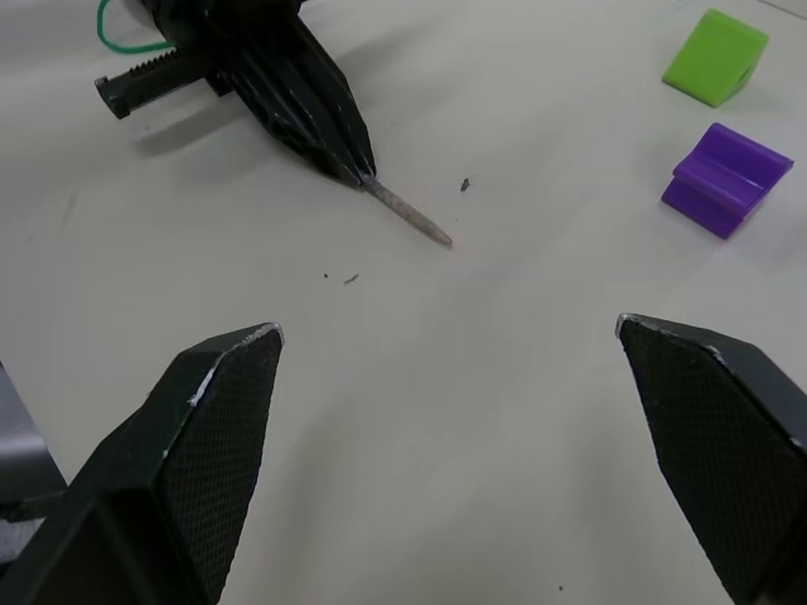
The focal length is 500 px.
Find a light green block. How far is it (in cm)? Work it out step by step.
Position in the image: (715, 63)
Edges: (686, 43), (750, 76)
Span in pixels = sqrt((750 - 686)**2 + (76 - 43)**2) = 72 px
Real span ~ 3.2 cm
Distance from the camera = focal length * real span / span in pixels = 500 * 3.2 / 72 = 22.2 cm
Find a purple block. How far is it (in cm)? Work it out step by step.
Position in the image: (729, 173)
Edges: (693, 151), (757, 205)
Span in pixels = sqrt((757 - 693)**2 + (205 - 151)**2) = 84 px
Real span ~ 2.9 cm
Distance from the camera = focal length * real span / span in pixels = 500 * 2.9 / 84 = 17.3 cm
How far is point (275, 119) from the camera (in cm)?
19.6
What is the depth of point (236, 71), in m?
0.20
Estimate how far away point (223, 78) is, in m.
0.21
